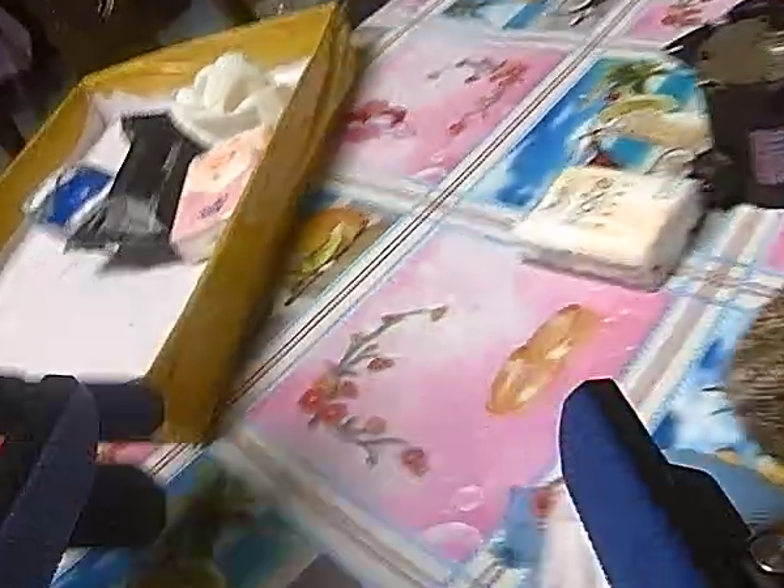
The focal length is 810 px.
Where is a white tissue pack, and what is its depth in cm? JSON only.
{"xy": [608, 228], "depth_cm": 28.9}
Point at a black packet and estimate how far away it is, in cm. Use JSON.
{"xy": [144, 188], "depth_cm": 45.3}
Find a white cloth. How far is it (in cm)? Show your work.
Position in the image: (229, 90)
Endpoints: (190, 140), (268, 71)
Size in the image = sqrt((268 - 190)^2 + (140 - 71)^2) = 104 px
Real size: about 6.4 cm
Distance from the camera = focal length * real size / size in the image = 810 * 6.4 / 104 = 49.8 cm
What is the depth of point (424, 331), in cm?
31.9
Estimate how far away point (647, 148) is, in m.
0.348
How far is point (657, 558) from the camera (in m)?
0.082
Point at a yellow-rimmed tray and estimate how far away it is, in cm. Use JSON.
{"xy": [261, 214], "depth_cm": 39.0}
